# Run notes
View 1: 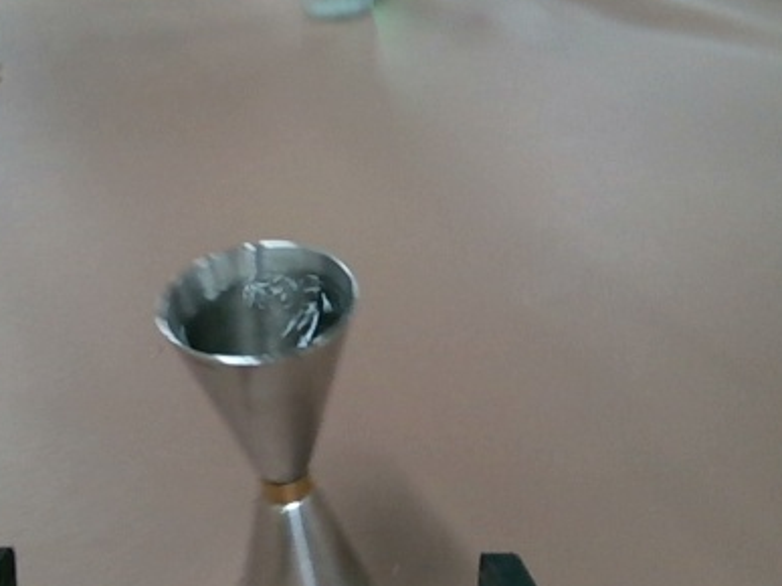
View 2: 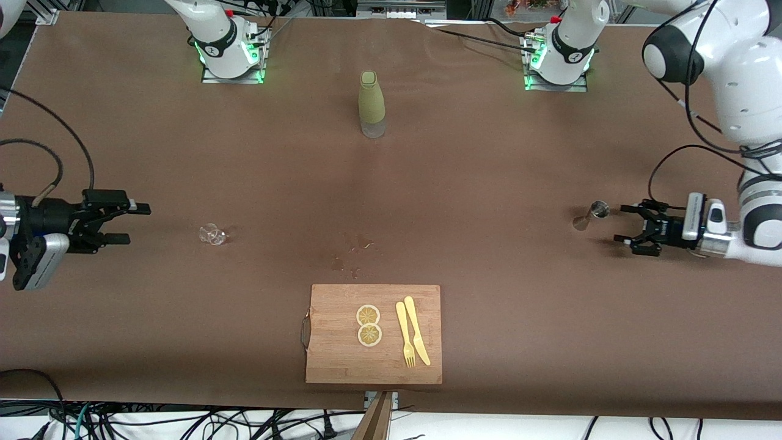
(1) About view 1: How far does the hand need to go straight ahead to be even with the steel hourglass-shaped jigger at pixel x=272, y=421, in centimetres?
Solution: 3.4 centimetres
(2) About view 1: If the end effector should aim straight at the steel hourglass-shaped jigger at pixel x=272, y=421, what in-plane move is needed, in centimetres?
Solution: 0.3 centimetres to the right and 2.1 centimetres up
